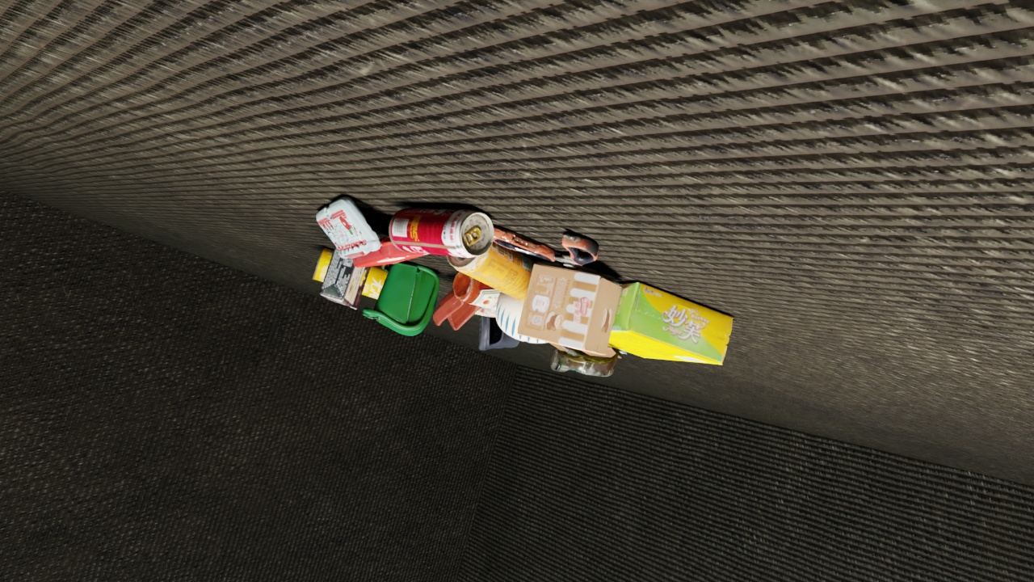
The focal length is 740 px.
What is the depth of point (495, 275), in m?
0.917
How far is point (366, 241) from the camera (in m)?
1.000
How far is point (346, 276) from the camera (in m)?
1.221
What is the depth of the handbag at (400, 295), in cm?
135.7
